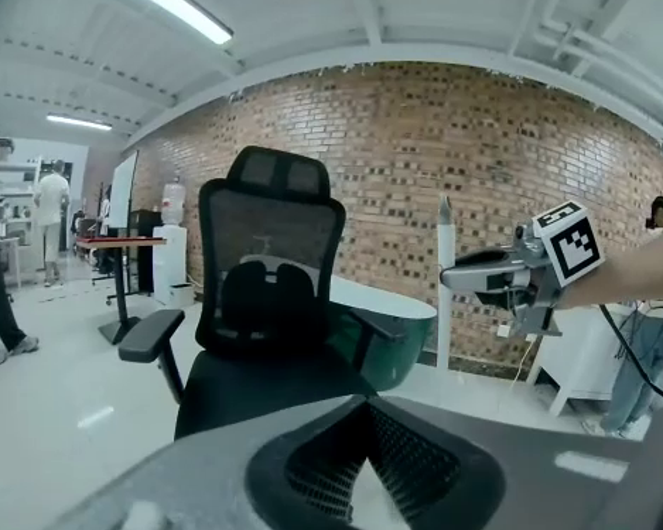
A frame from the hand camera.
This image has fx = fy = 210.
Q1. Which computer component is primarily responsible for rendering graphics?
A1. The graphics processing unit (GPU)

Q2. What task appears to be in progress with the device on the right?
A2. Gripping an upright white pole

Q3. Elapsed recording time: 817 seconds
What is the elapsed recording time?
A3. The elapsed recording time is 817 seconds.

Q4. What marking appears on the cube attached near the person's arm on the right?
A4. The cube bears black-and-white square patterns resembling fiducial markers.

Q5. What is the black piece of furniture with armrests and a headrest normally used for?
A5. It is normally used for sitting, typically while working at a desk.

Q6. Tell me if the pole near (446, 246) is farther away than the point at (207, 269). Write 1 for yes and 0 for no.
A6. 0

